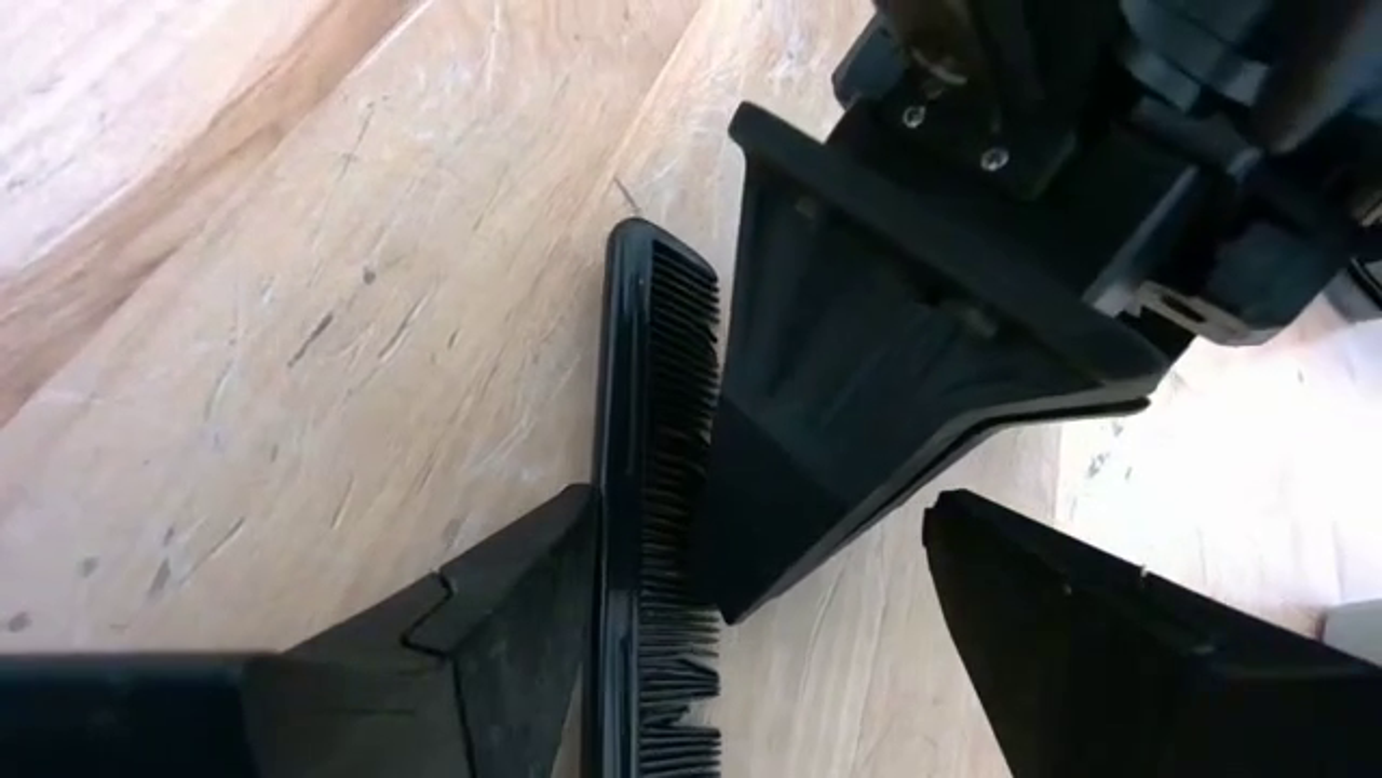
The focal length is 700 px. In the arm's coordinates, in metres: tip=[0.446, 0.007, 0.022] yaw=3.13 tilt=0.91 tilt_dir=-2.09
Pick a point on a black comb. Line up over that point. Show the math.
Black comb: at (655, 433)
Going straight down, the gripper lands at: (764, 511)
Offset right in the image ≈ -0.014 m
Offset up in the image ≈ 0.014 m
Image right, in the arm's axes = (cos(yaw), sin(yaw)) = (cos(3.13), sin(3.13)) = (-1.000, 0.012)
Image up, in the arm's axes = (-sin(yaw), cos(yaw)) = (-0.012, -1.000)
Move = offset right · image right + offset up · image up = -0.014 · (-1.000, 0.012) + 0.014 · (-0.012, -1.000) = (0.014, -0.014) m
Goal = tip + move = (0.446, 0.007) + (0.014, -0.014) = (0.460, -0.007) m
Distance to move = √(0.014² + (-0.014)²) = 0.01980 m
Already lined up (within 0.02 m)? 0.01980 < 0.02, so yes
